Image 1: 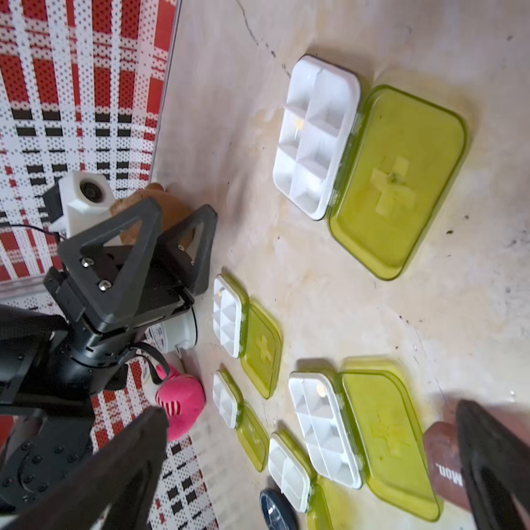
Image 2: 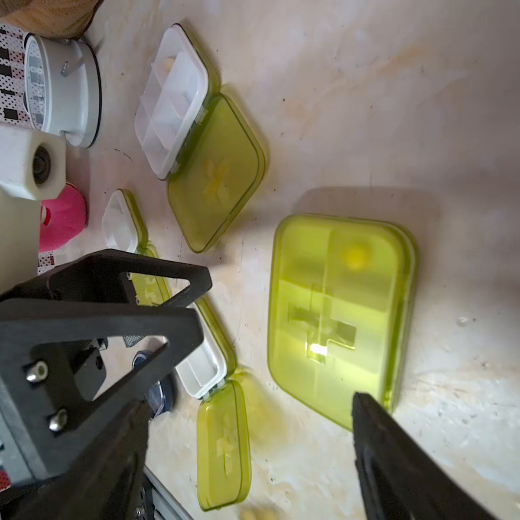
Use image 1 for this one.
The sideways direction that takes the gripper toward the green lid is right.
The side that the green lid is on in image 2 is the right.
